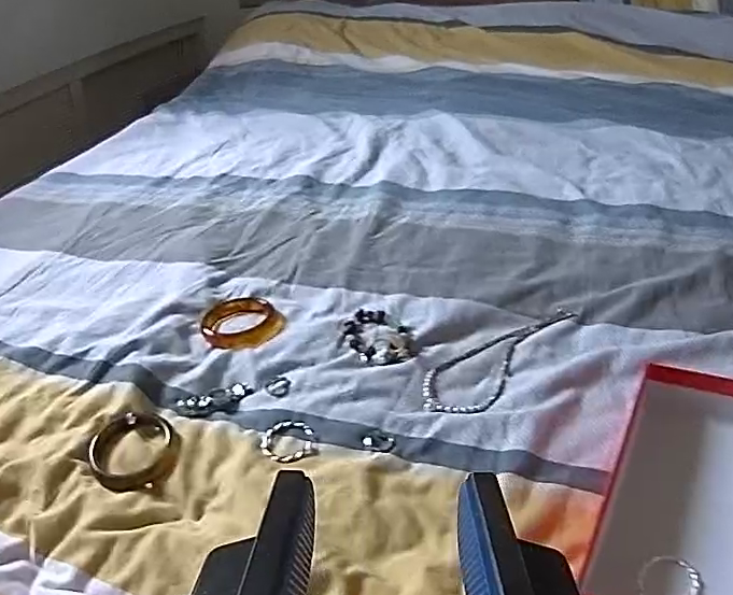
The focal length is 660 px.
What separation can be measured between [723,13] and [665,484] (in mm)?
1512

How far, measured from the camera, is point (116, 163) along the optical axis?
1117 millimetres

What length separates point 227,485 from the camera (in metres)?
0.451

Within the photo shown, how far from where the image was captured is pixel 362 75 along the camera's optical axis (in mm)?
1439

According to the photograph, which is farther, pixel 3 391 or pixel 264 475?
pixel 3 391

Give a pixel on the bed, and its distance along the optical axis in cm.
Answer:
(587,190), 81.9 cm

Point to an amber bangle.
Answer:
[242,322]

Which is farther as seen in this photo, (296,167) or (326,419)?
(296,167)

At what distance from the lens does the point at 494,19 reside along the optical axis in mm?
1577

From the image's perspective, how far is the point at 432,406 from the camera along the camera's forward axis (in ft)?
1.678

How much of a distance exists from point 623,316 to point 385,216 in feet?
1.070

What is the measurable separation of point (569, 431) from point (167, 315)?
1.321 feet

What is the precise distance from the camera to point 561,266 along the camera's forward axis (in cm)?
66.4

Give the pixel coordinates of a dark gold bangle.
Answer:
(131, 451)

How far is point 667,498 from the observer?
401mm

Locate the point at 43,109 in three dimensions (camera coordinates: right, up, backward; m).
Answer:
(-0.953, 0.560, -1.739)

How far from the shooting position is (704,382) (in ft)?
1.451

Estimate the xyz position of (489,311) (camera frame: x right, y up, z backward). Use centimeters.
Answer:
(11.4, -1.3, -61.0)

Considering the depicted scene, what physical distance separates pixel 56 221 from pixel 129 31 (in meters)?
1.375

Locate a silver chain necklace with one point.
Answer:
[479,373]

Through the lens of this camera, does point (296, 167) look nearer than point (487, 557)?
No
